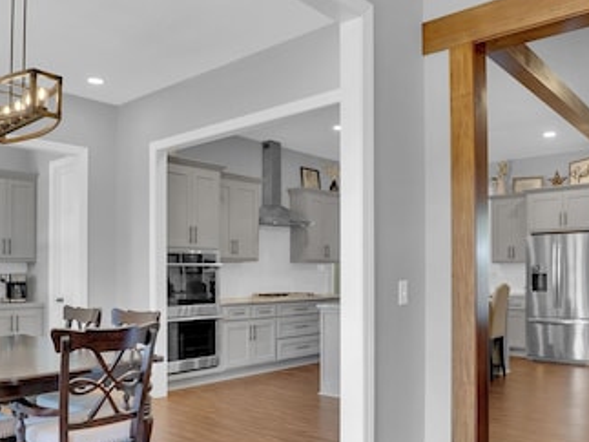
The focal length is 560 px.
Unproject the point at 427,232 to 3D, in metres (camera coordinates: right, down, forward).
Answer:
(0.71, 0.07, 2.98)

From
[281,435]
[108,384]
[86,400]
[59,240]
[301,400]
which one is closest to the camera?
[108,384]

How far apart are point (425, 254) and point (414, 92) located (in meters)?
0.85

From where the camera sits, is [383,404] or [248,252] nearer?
[383,404]

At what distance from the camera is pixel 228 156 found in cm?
705

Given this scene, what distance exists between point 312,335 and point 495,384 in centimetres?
240

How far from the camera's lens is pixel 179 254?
228 inches

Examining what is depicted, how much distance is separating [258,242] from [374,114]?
469 cm

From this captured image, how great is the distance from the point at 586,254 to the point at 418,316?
4.89 meters

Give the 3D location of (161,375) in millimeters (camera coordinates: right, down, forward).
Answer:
(-1279, 1499, 5369)

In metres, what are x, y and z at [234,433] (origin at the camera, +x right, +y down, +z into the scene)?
(-0.44, 1.57, 4.03)

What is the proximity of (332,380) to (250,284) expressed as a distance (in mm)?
2443

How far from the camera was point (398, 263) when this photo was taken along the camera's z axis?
109 inches

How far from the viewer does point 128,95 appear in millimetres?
5743

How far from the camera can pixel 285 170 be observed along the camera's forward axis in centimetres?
777

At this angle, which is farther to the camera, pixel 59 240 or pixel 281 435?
pixel 59 240

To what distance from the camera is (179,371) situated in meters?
5.58

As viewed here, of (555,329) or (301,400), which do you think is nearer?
(301,400)

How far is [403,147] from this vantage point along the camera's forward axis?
288 centimetres

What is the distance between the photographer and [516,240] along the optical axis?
807 centimetres

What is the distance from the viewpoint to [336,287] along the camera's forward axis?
8321 mm

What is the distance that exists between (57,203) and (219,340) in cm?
231

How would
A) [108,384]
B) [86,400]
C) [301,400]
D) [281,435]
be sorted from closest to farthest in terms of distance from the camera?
[108,384], [86,400], [281,435], [301,400]
